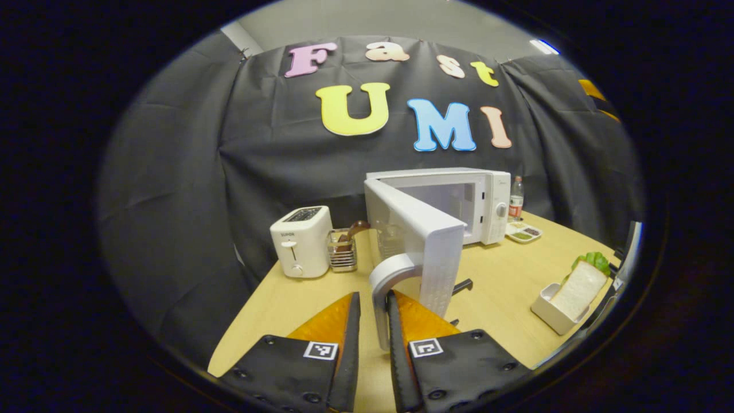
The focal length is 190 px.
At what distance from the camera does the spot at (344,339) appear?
Approx. 2.7 inches.

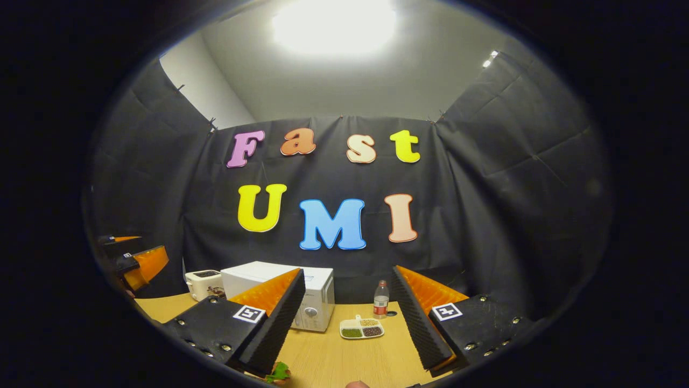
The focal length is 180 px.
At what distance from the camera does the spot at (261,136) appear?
Approx. 41.1 inches.

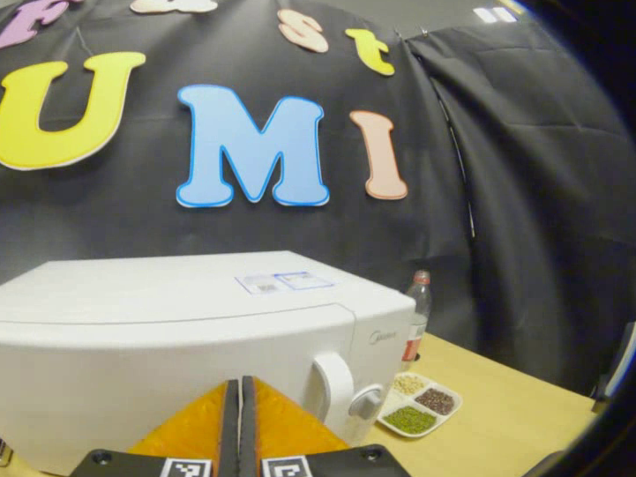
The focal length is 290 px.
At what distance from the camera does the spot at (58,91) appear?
Approx. 12.2 inches.

